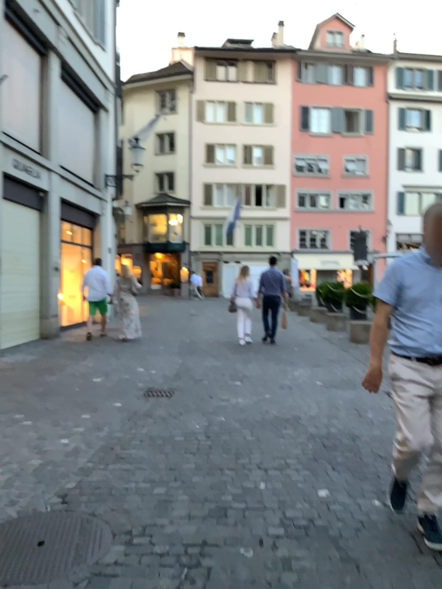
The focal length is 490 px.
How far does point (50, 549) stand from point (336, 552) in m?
1.40

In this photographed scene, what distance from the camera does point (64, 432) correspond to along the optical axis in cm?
419

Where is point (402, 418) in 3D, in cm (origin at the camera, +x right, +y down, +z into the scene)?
(93, 67, 252)

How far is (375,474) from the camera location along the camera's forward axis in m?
3.30

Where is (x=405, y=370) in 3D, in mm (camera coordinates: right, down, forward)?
(956, 426, 2541)

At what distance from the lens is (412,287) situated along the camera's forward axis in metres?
2.53

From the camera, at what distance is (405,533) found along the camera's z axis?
8.27ft

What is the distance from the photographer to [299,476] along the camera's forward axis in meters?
3.24

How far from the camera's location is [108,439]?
4.02 metres

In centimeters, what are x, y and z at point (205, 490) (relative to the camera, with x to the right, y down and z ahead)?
(-9, 125, 305)

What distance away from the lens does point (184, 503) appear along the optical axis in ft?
9.41

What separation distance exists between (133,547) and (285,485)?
3.53ft

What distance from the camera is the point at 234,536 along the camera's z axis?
8.19 ft

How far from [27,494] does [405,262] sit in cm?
264

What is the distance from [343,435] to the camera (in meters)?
4.11
